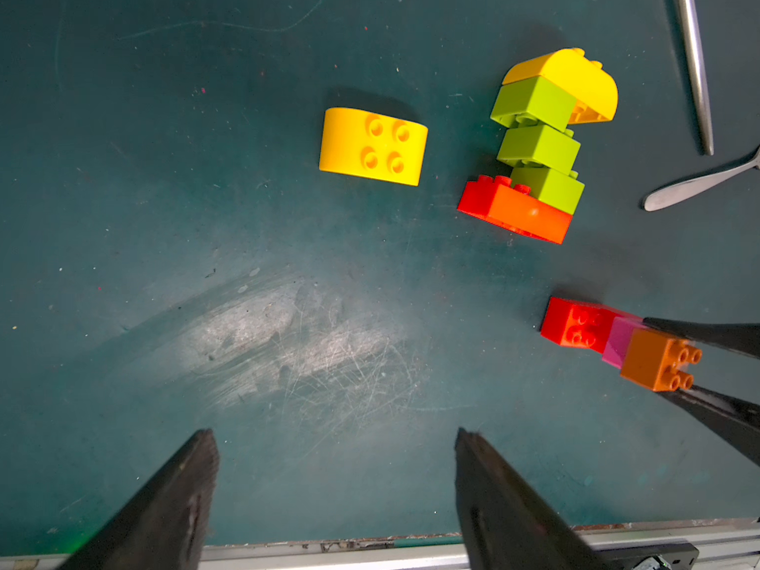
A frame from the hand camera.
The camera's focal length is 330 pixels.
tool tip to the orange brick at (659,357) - 231 millimeters.
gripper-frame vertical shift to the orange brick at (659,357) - Down by 55 millimeters.
